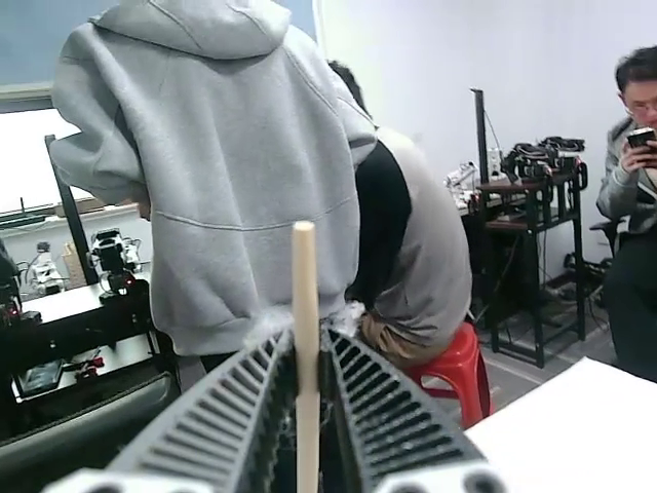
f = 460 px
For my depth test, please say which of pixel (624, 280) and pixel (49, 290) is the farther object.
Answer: pixel (624, 280)
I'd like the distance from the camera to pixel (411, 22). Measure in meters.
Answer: 2.50 m
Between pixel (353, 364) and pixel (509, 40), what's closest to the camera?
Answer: pixel (353, 364)
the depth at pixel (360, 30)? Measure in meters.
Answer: 2.45 m
